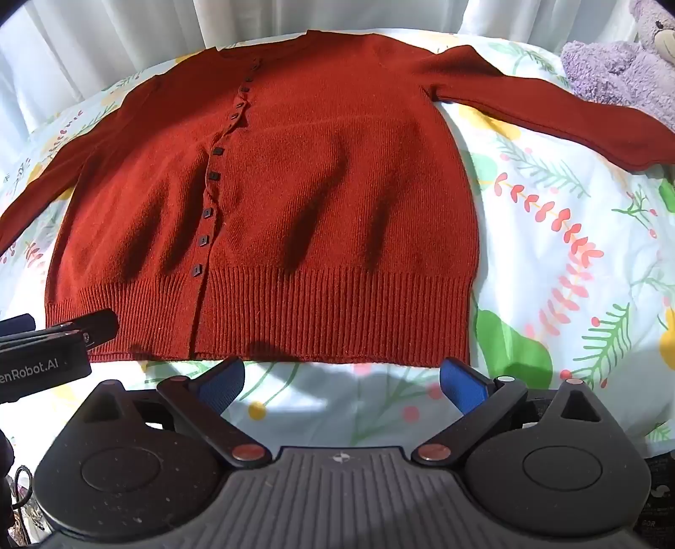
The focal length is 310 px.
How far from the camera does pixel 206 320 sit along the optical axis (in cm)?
22.0

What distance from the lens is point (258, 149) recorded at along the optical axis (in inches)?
10.80

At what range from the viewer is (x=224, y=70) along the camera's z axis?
1.201 feet

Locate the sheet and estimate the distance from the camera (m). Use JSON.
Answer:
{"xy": [570, 262], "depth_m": 0.222}

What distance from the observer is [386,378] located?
20.1cm

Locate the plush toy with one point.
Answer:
(620, 72)

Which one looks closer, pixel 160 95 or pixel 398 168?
pixel 398 168

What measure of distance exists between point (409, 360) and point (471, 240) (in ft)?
0.342

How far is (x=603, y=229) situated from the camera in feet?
0.734

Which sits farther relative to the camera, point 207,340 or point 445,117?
point 445,117

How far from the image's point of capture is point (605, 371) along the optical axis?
6.74 inches

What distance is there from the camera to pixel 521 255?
22.4 cm

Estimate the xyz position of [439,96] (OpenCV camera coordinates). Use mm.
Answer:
(113, -217, 299)

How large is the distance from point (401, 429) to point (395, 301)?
0.088 metres

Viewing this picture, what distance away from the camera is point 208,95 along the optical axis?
0.341 meters

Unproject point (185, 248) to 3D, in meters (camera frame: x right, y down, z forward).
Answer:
(-0.134, -0.033, 0.246)

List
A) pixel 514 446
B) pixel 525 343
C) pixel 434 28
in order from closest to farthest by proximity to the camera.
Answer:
pixel 514 446 → pixel 525 343 → pixel 434 28

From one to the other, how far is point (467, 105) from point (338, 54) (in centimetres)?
20.2

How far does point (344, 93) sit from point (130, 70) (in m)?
0.498
